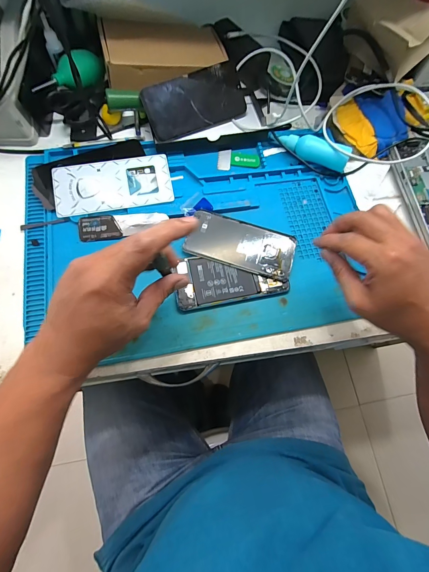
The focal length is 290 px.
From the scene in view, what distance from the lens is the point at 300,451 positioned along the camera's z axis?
0.458m

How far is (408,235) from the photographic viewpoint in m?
0.267

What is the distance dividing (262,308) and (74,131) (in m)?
0.387

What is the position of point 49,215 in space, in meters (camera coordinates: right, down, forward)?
(-0.226, -0.097, 0.392)

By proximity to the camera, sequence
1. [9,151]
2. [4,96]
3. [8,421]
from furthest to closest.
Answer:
[9,151] → [4,96] → [8,421]

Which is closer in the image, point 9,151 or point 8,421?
point 8,421

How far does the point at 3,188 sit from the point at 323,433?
63.2cm

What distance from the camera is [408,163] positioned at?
0.467 m

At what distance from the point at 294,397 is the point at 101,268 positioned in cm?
42.8

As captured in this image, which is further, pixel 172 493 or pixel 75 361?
pixel 172 493

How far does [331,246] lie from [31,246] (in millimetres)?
373

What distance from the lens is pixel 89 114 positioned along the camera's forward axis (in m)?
0.443

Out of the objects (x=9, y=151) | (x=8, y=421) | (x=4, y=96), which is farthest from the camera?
(x=9, y=151)

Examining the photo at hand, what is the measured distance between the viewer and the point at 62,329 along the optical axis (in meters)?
0.238

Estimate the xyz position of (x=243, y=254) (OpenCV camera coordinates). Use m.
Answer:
(0.039, -0.043, 0.392)

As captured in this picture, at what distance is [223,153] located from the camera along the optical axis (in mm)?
457

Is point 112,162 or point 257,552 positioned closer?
point 257,552

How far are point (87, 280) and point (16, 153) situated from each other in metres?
0.338

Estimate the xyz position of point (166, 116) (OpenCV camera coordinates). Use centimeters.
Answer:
(-7.1, -25.2, 42.5)

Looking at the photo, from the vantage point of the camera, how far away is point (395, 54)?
43.6 centimetres

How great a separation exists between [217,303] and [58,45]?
461mm

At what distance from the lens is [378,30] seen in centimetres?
43.5

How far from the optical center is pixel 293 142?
446 mm
